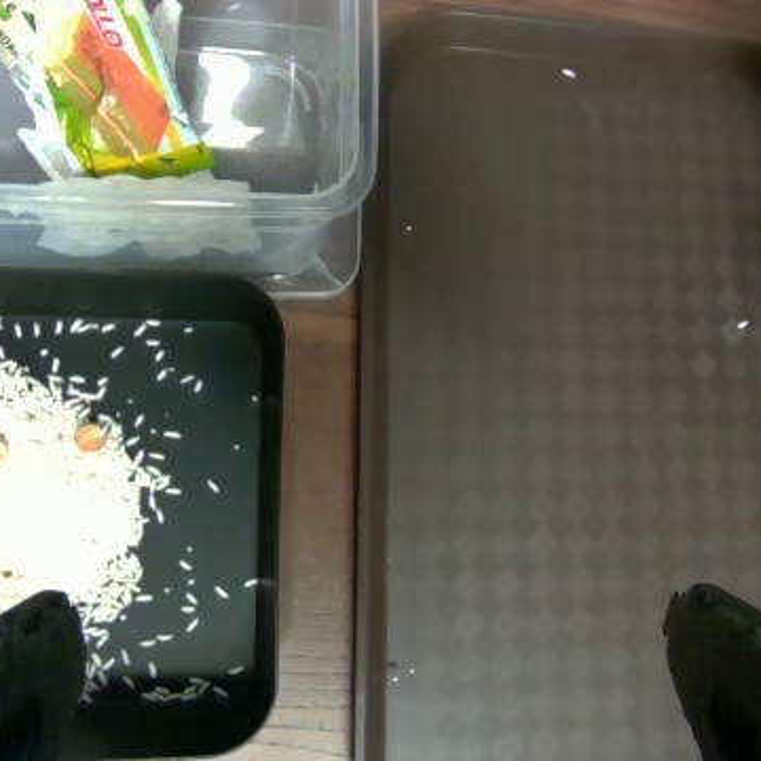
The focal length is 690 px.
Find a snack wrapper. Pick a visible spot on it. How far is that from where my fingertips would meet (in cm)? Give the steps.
Where the fingertips would meet: pixel (364, 624), depth ≈ 9.5 cm
Snack wrapper: pixel (77, 45), depth ≈ 25.0 cm
Forward = object depth − fingertip depth = 25.0 − 9.5 = 15.5 cm
Right of the fingertips ≈ -10.7 cm
Down from the fingertips ≈ -15.7 cm
Total distance = √(forward² + right² + down²) = √(15.5² + (-10.7)² + (-15.7)²) = 24.5 cm
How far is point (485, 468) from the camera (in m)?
0.32
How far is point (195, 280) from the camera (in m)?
0.30
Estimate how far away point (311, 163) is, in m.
0.34
